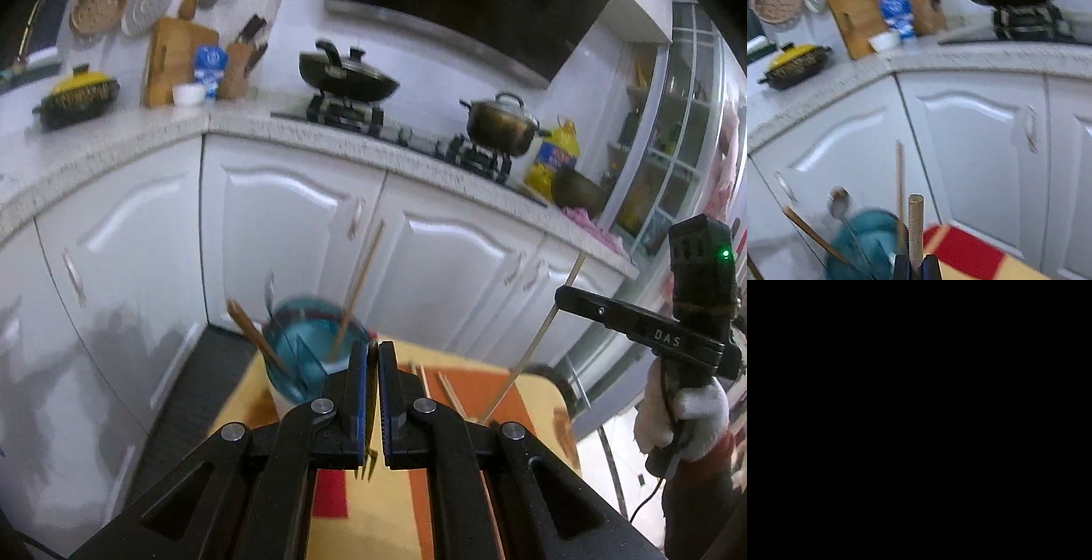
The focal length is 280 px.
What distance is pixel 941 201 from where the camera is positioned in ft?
3.288

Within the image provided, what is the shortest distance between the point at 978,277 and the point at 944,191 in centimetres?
58.3

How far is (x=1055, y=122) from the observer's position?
0.525 metres

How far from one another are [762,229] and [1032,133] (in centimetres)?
68.3

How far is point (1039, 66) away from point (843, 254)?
1.507 ft

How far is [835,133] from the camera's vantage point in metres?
0.706

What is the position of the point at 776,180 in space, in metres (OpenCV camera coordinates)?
(-0.349, 0.086, 0.603)

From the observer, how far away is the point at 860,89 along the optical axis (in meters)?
0.738

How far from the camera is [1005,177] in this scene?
0.708 metres

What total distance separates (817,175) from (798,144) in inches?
4.04

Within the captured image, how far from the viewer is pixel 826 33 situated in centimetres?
104.6

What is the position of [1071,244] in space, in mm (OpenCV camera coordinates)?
(420, 267, 632)

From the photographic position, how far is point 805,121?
63.8 centimetres

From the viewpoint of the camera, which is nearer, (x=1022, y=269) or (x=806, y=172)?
(x=1022, y=269)

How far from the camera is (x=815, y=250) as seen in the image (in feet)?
2.299

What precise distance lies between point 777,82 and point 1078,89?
92.6 centimetres

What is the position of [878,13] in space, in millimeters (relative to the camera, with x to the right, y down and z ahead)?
(-152, -511, 1006)

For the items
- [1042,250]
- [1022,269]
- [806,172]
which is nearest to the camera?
[1022,269]

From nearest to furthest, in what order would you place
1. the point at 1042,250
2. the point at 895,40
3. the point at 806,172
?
the point at 806,172
the point at 1042,250
the point at 895,40

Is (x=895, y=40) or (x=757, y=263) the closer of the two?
(x=757, y=263)

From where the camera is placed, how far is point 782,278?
2.062 feet

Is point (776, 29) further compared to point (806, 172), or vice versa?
point (776, 29)

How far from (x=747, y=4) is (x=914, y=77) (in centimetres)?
98.3
